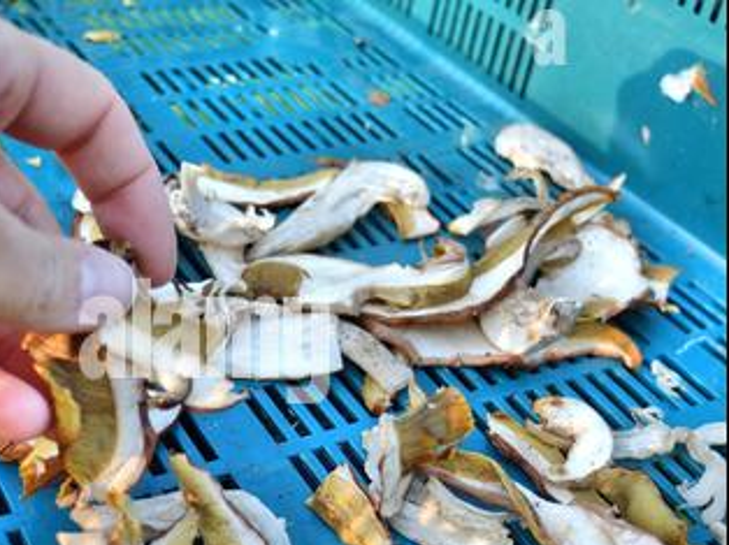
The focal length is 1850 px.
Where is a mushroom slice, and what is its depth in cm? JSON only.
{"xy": [507, 260], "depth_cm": 55.7}
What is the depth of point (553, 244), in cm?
56.9
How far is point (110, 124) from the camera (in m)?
0.490
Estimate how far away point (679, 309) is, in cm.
58.3
